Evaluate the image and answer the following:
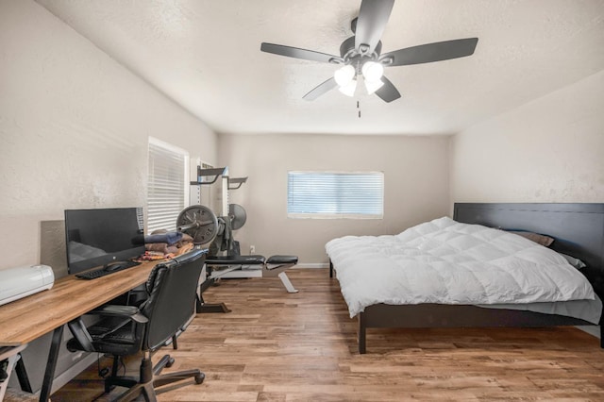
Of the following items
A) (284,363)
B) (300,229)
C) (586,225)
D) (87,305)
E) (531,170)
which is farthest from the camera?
(300,229)

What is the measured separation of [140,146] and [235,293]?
2078mm

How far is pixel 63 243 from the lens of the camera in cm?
184

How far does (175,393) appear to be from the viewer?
1.74 metres

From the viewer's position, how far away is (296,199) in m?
4.93

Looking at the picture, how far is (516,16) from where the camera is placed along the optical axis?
170cm

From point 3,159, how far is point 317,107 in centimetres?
282

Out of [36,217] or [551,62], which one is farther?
[551,62]

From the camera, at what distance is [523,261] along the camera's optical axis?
7.61 ft

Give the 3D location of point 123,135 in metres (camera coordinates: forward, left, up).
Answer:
(2.38, 1.56, 0.57)

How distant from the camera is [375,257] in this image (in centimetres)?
267

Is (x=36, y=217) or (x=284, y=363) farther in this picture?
(x=284, y=363)

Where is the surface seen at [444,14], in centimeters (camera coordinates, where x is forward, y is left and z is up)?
(168, -88, 115)

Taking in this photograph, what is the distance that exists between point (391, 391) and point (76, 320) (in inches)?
73.0

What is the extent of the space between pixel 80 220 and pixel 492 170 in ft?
15.1

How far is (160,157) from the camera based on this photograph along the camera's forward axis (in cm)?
311

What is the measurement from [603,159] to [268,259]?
3603 mm

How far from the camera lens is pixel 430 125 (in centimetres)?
419

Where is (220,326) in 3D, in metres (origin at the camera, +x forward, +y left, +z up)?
(2.63, 0.79, -1.22)

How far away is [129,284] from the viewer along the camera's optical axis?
1685 mm

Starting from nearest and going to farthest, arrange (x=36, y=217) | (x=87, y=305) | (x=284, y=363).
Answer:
1. (x=87, y=305)
2. (x=36, y=217)
3. (x=284, y=363)

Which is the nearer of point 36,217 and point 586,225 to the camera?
point 36,217

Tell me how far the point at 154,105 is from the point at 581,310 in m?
4.28
